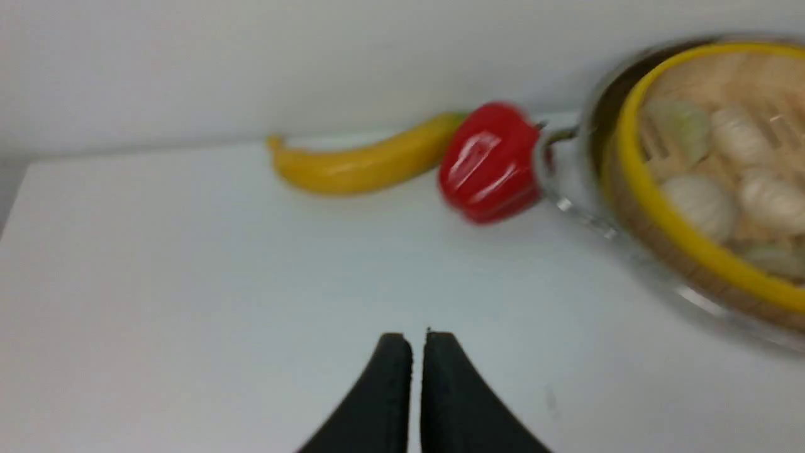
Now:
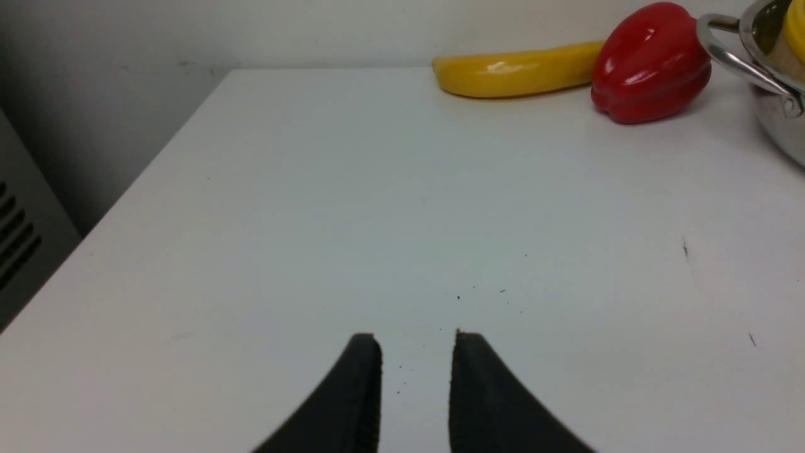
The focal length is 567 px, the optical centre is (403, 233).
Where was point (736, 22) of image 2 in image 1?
[574, 130]
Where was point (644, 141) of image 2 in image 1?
[495, 249]
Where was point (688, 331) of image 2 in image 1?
out of view
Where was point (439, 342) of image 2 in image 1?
out of view
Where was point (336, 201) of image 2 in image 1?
[175, 390]
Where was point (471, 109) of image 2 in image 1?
[317, 210]
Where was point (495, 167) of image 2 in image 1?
[346, 310]
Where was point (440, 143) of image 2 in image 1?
[285, 274]
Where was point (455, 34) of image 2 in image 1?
[288, 109]
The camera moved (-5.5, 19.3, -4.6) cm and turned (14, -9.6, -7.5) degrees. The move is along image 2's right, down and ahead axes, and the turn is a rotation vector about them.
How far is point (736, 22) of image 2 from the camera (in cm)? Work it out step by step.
Match in image 1: (574, 130)
Lens distortion: small
Corrected for the turn = (574, 130) rotated by (-14, 9.6, 7.5) degrees = (686, 298)
Shift in y = 298 - 22 = 276 px
Pixels from centre = 298 - 233 = 65 px
Depth = (focal length * move down - pixels from centre * move ahead) / shift = (567 * 19.3 - 65 * (-4.6)) / 276 = (10943.1 - (-299)) / 276 = 11242.1 / 276 = 40.7 cm
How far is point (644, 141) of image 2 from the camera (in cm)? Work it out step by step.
Match in image 1: (495, 249)
Lens distortion: small
Corrected for the turn = (495, 249) rotated by (-14, 9.6, 7.5) degrees = (590, 415)
Shift in y = 415 - 141 = 274 px
Pixels from centre = 415 - 233 = 182 px
Depth = (focal length * move down - pixels from centre * move ahead) / shift = (567 * 19.3 - 182 * (-4.6)) / 274 = (10943.1 - (-837.2)) / 274 = 11780.3 / 274 = 43.0 cm
